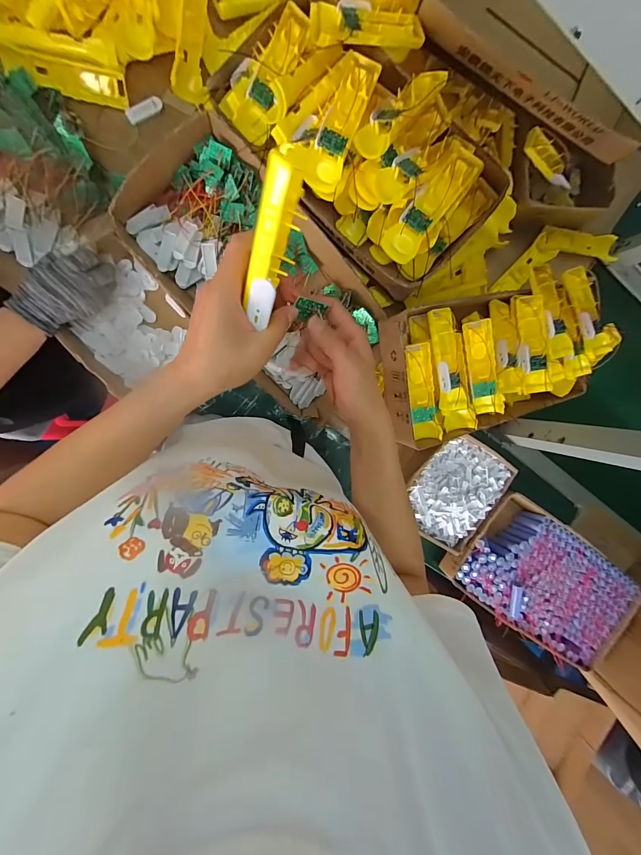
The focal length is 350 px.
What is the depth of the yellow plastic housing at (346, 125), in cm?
46.5
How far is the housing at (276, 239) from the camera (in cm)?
26.1
